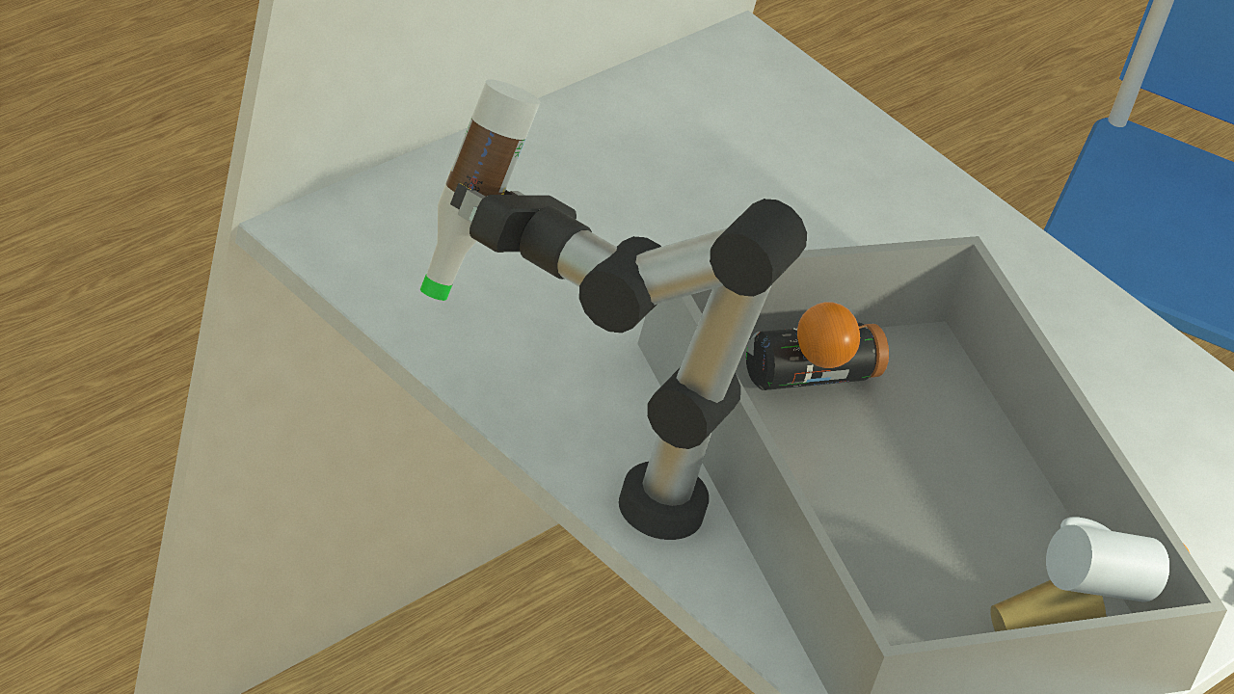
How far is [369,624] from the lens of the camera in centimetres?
462.5

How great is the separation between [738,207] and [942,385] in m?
0.352

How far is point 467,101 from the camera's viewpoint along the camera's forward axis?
401.8cm

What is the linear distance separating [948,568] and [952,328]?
1.329 feet

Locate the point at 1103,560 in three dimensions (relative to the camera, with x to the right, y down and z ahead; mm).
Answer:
(492, 216, 3459)

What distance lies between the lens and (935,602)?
3.595 meters

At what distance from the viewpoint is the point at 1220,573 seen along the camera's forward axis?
147.04 inches

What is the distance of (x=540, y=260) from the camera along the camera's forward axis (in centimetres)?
345.2

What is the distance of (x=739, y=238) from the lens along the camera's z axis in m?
3.330

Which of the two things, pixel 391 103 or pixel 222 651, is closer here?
pixel 391 103

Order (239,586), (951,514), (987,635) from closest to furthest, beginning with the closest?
1. (987,635)
2. (951,514)
3. (239,586)

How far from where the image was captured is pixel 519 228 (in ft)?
11.330

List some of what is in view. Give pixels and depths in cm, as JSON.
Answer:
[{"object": "mug", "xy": [1106, 561], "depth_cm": 346.2}]

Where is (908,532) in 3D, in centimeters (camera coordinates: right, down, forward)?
(31.3, 19.9, 367.0)

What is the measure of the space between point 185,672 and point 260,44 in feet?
3.324

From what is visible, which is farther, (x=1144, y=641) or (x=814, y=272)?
(x=814, y=272)

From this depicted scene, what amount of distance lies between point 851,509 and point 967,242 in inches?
15.35

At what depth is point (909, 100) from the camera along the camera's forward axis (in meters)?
5.852
